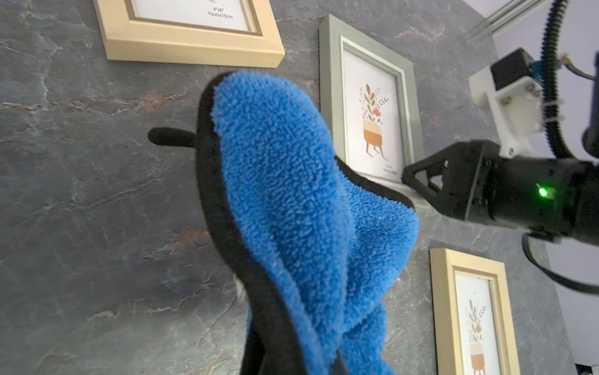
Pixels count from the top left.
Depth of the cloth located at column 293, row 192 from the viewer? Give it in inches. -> About 2.8 in.
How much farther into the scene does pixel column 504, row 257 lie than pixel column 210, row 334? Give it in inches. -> Close to 10.1 in.
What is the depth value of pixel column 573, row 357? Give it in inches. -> It's about 20.9 in away.
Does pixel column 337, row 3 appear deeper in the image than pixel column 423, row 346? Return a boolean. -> True
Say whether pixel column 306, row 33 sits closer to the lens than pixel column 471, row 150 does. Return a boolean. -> False
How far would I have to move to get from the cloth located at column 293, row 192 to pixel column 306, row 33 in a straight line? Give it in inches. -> roughly 11.3 in
